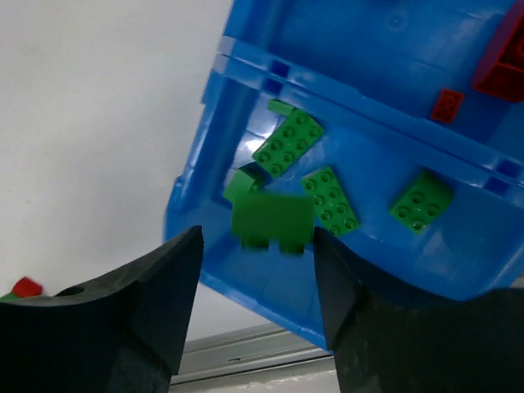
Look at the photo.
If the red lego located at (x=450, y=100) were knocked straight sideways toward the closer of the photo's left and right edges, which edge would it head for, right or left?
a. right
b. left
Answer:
a. right
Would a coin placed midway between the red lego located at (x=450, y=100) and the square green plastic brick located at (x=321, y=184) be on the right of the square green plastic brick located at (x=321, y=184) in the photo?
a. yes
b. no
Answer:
a. yes
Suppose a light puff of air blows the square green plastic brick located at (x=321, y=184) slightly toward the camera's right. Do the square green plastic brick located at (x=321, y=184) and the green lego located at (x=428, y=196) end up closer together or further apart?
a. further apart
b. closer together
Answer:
b. closer together
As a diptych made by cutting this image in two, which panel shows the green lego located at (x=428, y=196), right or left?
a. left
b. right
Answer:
b. right
